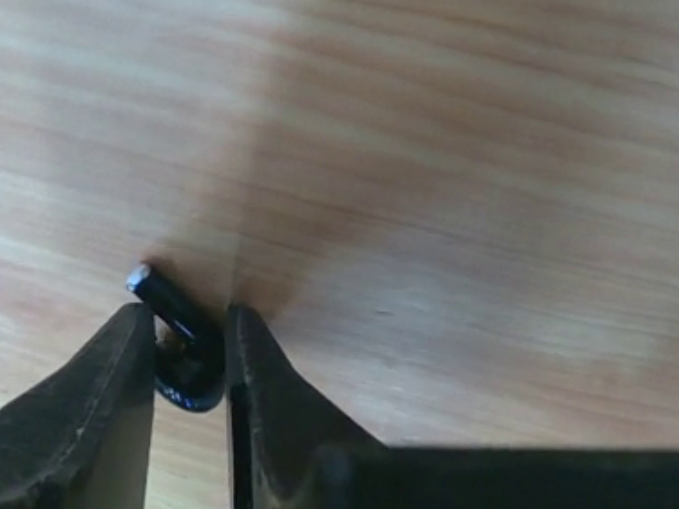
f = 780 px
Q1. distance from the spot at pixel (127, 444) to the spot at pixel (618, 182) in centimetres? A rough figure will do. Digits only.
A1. 8

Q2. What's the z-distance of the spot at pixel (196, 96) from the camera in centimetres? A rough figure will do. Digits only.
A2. 12

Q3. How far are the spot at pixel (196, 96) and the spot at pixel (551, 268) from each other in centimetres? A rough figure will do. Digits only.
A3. 6

